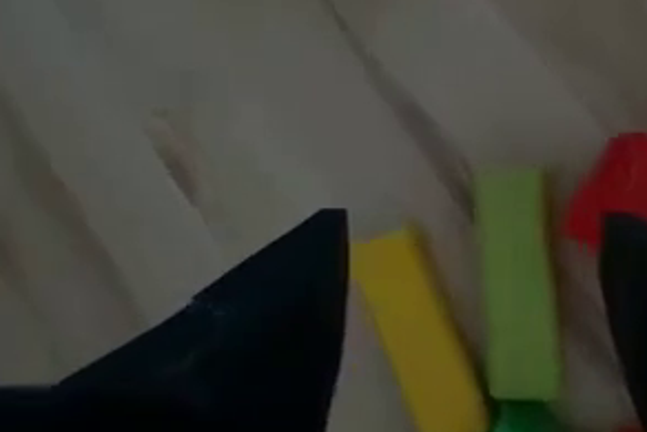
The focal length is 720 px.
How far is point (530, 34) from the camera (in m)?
0.250
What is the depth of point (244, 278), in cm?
8.0
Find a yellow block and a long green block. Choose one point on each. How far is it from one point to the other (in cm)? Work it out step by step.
Yellow block: pixel (417, 337), depth: about 24.2 cm
Long green block: pixel (517, 282), depth: about 23.5 cm
Offset in the image plane: about 3.8 cm
Depth offset = 24.2 - 23.5 = 0.7 cm
Distance = sqrt(offset in the image plane^2 + depth offset^2) = sqrt(3.8^2 + 0.7^2) = 3.9 cm
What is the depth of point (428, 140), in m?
0.258
